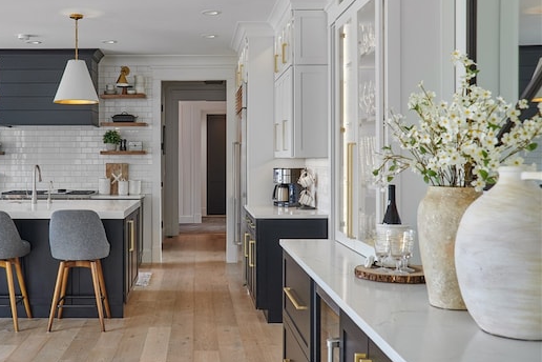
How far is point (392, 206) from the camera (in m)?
2.299
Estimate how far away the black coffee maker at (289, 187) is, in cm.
606.6
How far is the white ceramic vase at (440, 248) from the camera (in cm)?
185.8
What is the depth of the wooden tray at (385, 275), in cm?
219.9
